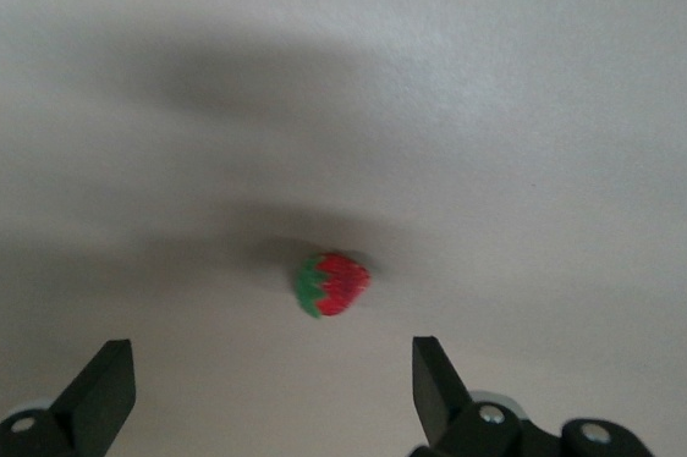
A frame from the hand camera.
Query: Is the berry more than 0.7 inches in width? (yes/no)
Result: Yes.
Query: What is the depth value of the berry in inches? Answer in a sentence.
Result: The camera sees the berry at a depth of 8.6 inches.
